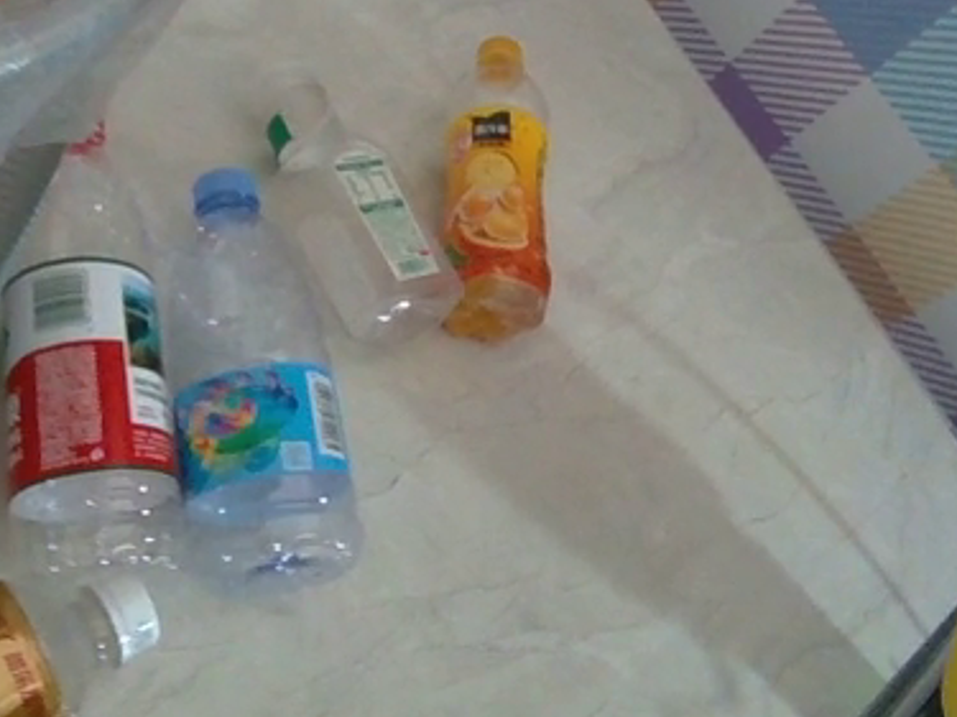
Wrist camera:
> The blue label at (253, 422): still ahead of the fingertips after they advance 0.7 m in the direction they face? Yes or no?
no
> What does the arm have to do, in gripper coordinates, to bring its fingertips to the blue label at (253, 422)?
left 0.072 m; down 0.156 m; forward 0.268 m
